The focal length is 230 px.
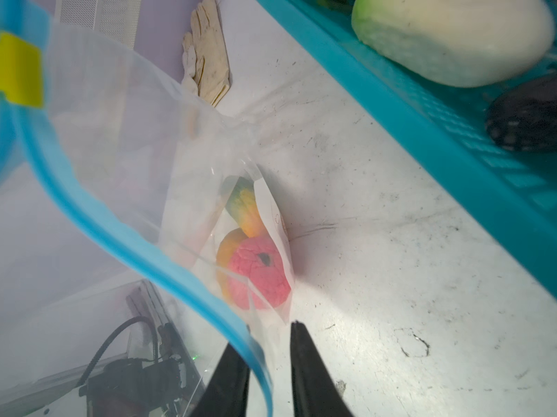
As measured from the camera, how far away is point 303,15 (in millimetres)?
150

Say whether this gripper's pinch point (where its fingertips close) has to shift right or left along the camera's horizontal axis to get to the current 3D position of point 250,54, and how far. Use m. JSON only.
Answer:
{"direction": "left", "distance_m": 0.039}

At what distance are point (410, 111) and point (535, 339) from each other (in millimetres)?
152

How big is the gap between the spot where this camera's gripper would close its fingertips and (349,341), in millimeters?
162

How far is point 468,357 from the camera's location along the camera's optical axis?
168mm

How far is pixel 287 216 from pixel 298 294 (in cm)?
8.5

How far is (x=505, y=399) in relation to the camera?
15.5cm

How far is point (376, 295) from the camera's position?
0.692 feet

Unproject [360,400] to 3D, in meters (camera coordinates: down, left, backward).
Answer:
(0.158, -0.072, -0.214)

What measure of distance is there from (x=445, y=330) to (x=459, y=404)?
43mm

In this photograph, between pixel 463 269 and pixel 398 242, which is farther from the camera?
pixel 398 242

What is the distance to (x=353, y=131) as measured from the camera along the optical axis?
0.770 ft

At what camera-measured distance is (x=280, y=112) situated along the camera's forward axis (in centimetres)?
30.7

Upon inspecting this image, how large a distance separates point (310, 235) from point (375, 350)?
113mm

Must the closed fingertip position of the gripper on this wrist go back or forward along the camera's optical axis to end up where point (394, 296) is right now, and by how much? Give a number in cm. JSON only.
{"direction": "forward", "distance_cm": 10.6}

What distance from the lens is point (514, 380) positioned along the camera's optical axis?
0.153m

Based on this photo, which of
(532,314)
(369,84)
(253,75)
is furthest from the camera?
(253,75)

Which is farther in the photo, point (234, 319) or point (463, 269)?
point (463, 269)

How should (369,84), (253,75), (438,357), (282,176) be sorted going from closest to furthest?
(369,84) < (438,357) < (282,176) < (253,75)

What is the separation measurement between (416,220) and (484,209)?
114 mm

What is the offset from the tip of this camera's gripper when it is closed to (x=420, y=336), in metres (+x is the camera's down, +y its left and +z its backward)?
(0.044, -0.113, -0.092)

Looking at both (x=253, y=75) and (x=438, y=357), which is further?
(x=253, y=75)

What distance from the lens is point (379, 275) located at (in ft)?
0.690

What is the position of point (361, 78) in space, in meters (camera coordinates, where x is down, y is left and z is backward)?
(-0.062, -0.042, -0.120)

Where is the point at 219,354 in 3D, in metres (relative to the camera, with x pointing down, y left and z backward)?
(0.221, 0.097, -0.382)

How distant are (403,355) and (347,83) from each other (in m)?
0.195

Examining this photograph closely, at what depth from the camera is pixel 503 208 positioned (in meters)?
0.083
